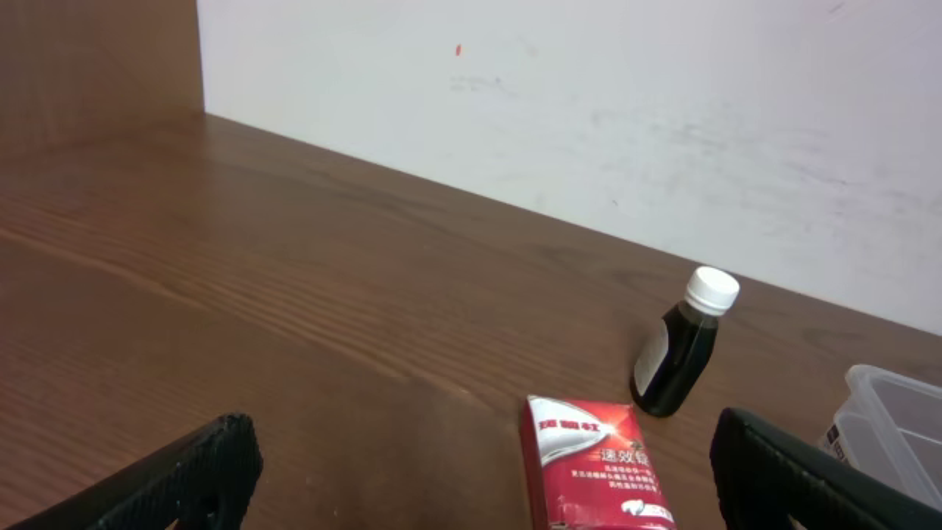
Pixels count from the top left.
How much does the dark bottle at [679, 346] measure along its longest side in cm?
about 11.6 centimetres
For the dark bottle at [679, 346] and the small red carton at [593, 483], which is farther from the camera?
the dark bottle
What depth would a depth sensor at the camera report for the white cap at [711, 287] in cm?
about 30.8 centimetres
